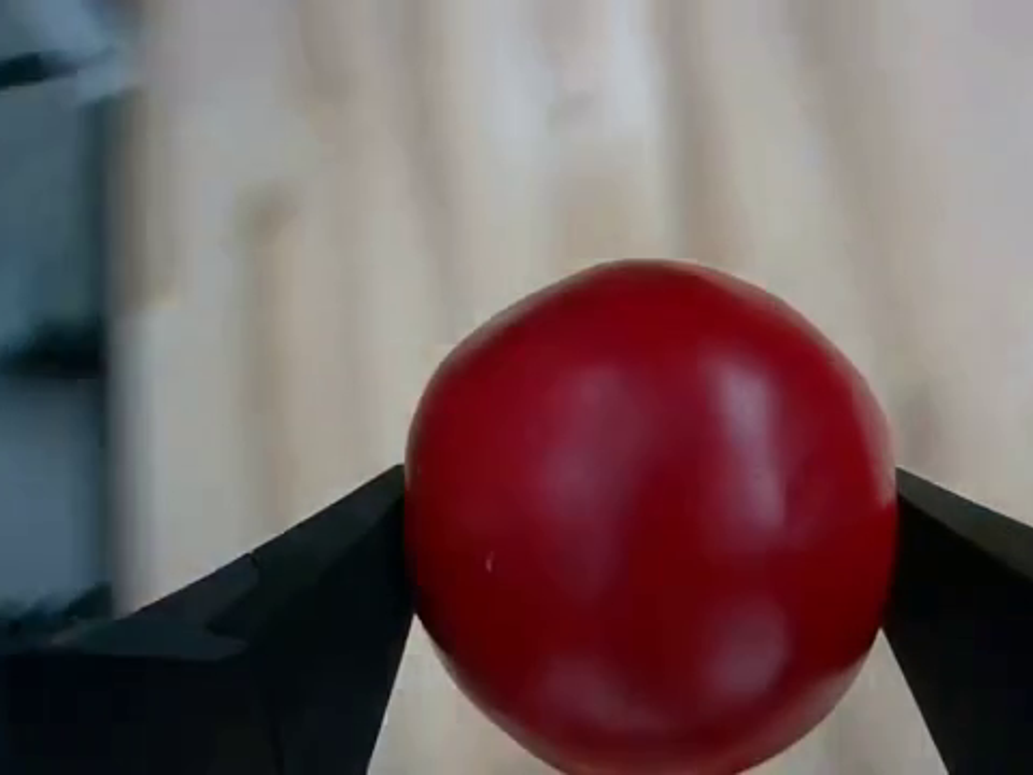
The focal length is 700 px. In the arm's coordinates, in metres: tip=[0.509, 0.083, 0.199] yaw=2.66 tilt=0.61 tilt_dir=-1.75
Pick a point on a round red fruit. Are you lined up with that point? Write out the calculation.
Round red fruit: pixel (646, 517)
Spot straight below the gripper: (657, 500)
Gap right in the picture: about 0.003 m
Gap up in the picture: about -0.004 m
Picture right, in the arm's axes = (cos(yaw), sin(yaw)) = (cos(2.66), sin(2.66)) = (-0.886, 0.463)
Picture up, in the arm's axes = (-sin(yaw), cos(yaw)) = (-0.463, -0.886)
Move = gap right * picture right + gap up * picture up = 0.003 * (-0.886, 0.463) + (-0.004) * (-0.463, -0.886) = (-0.001, 0.005) m
Target = tip + move = (0.509, 0.083) + (-0.001, 0.005) = (0.508, 0.088) m
Distance to move = sqrt((-0.001)^2 + 0.005^2) = 0.005 m
Lined up (within 0.02 m)? 0.005 < 0.02, so yes
